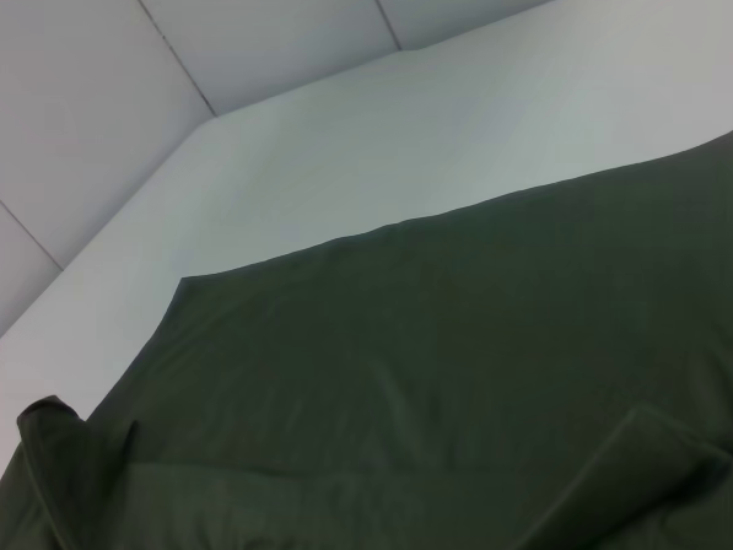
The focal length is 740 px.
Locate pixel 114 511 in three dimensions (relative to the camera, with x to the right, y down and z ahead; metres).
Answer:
(-0.174, 0.163, 0.516)

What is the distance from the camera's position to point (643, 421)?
1.014 ft

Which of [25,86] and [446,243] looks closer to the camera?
[446,243]

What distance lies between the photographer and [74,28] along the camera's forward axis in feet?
3.488

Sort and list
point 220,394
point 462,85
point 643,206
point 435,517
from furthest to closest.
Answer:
point 462,85
point 220,394
point 643,206
point 435,517

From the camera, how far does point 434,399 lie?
1.456ft

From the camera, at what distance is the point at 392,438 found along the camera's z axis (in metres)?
0.435

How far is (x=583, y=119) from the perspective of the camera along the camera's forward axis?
2.040 feet

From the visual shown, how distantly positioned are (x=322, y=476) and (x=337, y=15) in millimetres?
739

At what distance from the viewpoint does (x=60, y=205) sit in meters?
1.032

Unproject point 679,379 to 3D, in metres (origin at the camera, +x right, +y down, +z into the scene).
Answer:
(0.153, 0.052, 0.367)

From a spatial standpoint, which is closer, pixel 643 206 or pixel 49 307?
pixel 643 206

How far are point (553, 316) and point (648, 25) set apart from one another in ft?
1.262

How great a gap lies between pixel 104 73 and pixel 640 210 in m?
0.865

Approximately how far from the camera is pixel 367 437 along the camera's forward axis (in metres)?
0.446

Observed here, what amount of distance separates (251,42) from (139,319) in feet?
1.736

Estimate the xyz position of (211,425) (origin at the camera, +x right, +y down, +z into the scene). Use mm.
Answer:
(-112, 109, 540)

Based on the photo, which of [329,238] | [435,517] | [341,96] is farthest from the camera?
[341,96]

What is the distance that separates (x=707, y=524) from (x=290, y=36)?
923 mm

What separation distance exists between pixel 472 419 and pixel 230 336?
0.913ft

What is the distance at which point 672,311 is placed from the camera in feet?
1.335

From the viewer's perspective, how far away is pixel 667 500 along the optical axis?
0.307 metres

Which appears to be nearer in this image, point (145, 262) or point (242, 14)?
point (145, 262)
